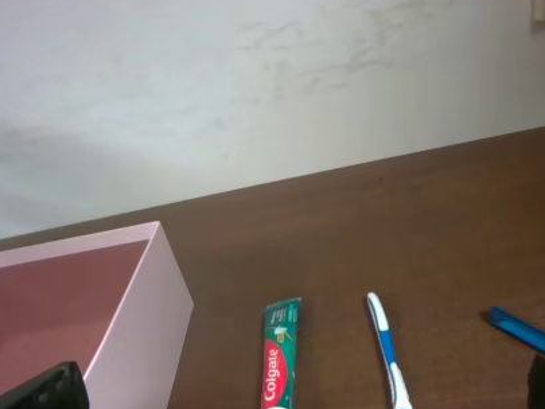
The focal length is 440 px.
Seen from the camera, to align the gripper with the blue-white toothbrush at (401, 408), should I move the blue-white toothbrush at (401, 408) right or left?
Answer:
Left.
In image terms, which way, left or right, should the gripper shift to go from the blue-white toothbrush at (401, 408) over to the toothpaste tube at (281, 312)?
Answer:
Left.
